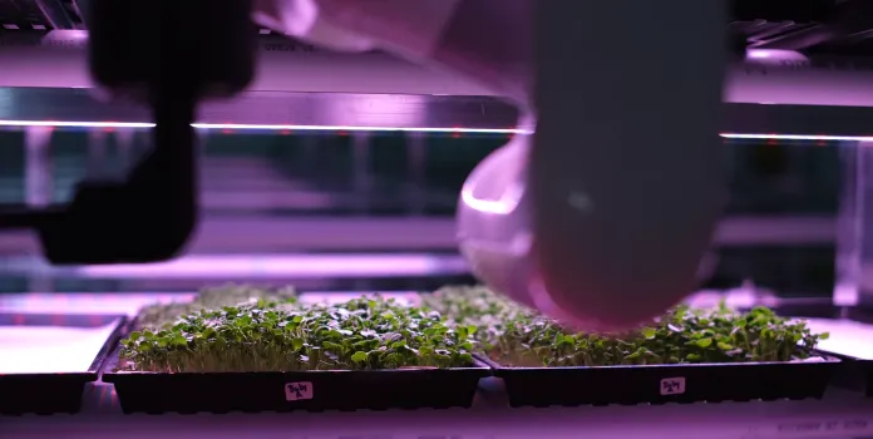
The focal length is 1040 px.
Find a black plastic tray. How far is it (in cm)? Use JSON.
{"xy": [291, 388], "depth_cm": 74.8}
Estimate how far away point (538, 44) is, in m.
0.421
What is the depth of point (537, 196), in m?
0.419
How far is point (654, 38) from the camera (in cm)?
42.0
